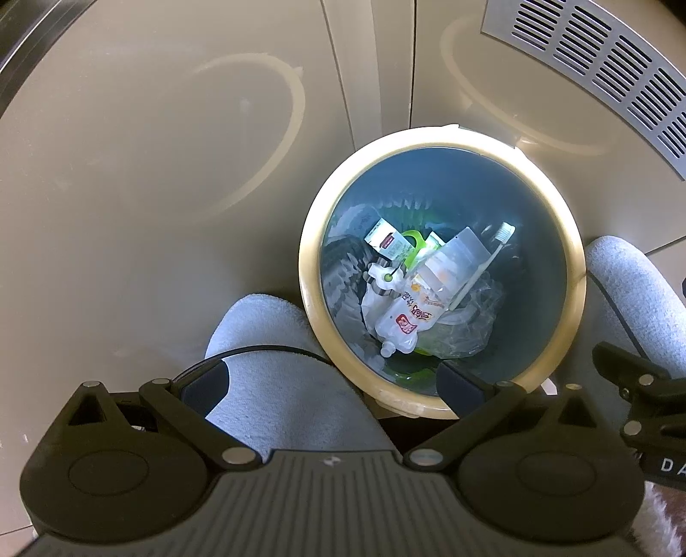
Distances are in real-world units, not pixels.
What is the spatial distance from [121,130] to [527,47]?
0.959 ft

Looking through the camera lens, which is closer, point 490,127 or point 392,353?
point 490,127

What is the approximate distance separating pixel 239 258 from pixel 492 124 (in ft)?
0.994

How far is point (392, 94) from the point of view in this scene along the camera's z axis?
34.0 cm

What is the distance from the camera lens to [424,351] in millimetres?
445

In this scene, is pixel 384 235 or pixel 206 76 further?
pixel 384 235

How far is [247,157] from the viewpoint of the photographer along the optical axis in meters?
0.223

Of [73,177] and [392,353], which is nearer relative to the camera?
[73,177]

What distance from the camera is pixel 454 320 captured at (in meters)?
0.444

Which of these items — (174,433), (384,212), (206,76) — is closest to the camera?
(174,433)

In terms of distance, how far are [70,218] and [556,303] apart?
408 millimetres

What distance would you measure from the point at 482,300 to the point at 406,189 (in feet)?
0.668

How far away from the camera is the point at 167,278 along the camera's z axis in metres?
0.215

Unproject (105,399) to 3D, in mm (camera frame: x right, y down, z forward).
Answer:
(-67, 33, 70)

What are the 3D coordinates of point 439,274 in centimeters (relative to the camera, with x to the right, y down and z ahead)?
(15.4, -1.4, 45.4)

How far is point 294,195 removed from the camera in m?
0.318

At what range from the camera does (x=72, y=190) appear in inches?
4.31

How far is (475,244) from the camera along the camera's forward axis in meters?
0.445

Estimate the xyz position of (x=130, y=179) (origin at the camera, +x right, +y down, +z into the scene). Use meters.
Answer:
(-0.112, -0.057, 0.142)

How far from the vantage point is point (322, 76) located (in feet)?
0.777

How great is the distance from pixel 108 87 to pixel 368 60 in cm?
27.4

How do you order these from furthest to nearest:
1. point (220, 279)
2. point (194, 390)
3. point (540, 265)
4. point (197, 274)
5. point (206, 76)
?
point (540, 265)
point (220, 279)
point (197, 274)
point (206, 76)
point (194, 390)

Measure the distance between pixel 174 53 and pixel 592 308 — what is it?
40.8 cm
